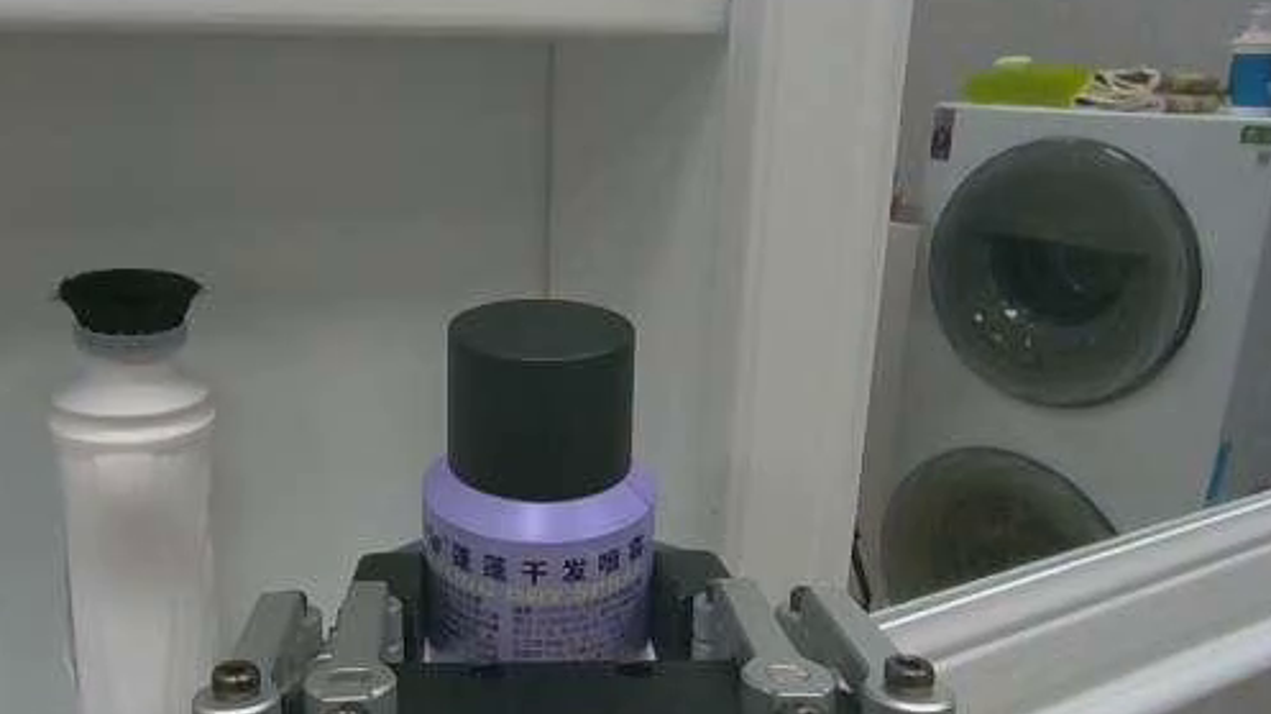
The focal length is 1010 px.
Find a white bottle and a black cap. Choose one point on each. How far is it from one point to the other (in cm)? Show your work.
White bottle: pixel (131, 426), depth: about 24.7 cm
Black cap: pixel (113, 303), depth: about 24.8 cm
Offset across the image: about 3.1 cm
Depth offset = 24.8 - 24.7 = 0.1 cm
Straight-line distance = sqrt(offset across the image^2 + depth offset^2) = sqrt(3.1^2 + 0.1^2) = 3.1 cm
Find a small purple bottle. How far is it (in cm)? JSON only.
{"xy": [540, 510], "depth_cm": 17.9}
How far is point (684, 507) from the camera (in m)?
0.279
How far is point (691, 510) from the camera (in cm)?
27.6
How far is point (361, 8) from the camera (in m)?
0.217
